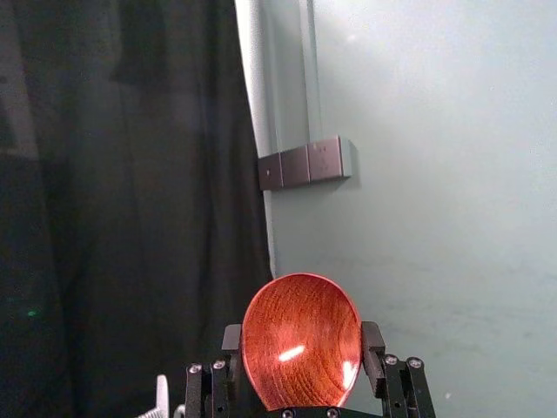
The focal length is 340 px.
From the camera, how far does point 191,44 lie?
0.883 meters

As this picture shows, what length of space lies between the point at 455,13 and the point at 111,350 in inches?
38.04

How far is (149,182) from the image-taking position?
0.814 metres

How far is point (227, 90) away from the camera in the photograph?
2.997 feet

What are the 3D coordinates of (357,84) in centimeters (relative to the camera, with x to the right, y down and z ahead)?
(16.8, -26.6, 72.7)

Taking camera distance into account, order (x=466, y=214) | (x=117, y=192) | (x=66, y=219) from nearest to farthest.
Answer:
(x=466, y=214) < (x=66, y=219) < (x=117, y=192)

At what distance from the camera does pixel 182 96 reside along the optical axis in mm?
866

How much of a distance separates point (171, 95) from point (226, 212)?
0.323 metres

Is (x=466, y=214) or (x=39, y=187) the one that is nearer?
(x=466, y=214)

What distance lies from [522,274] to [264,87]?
0.717 metres

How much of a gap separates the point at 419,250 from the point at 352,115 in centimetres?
31.4

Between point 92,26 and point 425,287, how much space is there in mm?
893

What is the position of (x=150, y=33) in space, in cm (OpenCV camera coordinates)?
(-31.2, -42.9, 82.7)

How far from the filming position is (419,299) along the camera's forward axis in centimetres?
66.8

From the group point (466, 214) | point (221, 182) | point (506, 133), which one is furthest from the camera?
point (221, 182)

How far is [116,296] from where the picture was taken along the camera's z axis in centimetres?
77.4

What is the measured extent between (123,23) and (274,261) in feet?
2.254

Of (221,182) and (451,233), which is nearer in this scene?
(451,233)

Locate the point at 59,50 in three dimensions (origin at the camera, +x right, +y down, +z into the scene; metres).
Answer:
(-0.457, -0.334, 0.710)

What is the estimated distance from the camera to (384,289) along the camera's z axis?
71.8cm

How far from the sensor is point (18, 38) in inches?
26.31

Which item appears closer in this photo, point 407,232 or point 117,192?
point 407,232

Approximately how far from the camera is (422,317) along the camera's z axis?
667 mm
